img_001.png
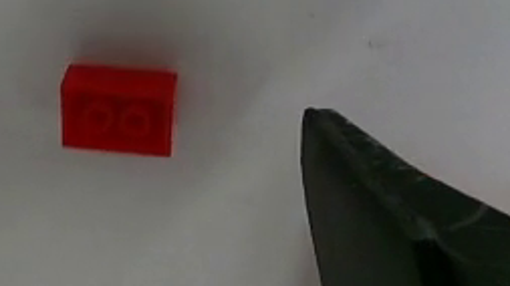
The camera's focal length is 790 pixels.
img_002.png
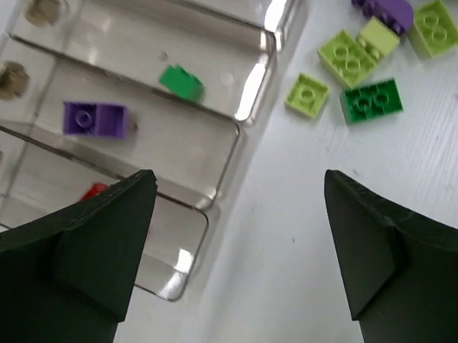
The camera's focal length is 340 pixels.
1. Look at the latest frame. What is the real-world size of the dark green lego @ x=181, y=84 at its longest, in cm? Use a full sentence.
The actual length of the dark green lego @ x=181, y=84 is close to 4.6 cm.
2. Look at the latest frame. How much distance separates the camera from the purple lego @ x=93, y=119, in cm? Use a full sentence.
The depth of the purple lego @ x=93, y=119 is 31.0 cm.
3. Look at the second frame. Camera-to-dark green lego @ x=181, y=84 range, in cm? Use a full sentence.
The z-distance from the camera to the dark green lego @ x=181, y=84 is 30.8 cm.
